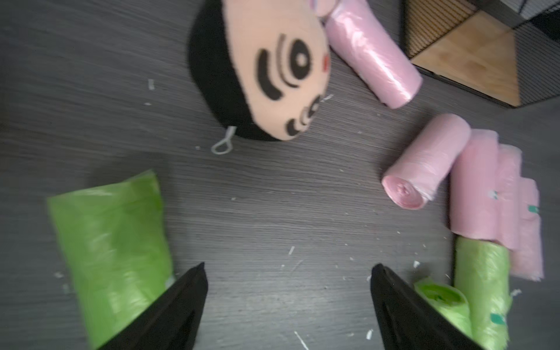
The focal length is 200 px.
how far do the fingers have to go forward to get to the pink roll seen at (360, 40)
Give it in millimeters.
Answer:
About 194 millimeters.
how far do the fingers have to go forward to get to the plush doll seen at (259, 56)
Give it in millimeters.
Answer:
About 61 millimeters.
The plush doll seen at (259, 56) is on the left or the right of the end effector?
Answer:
Left.
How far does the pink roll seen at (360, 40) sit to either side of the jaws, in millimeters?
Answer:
Right 85 millimeters.
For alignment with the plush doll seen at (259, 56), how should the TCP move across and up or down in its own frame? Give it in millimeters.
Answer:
Left 14 millimeters, up 91 millimeters.
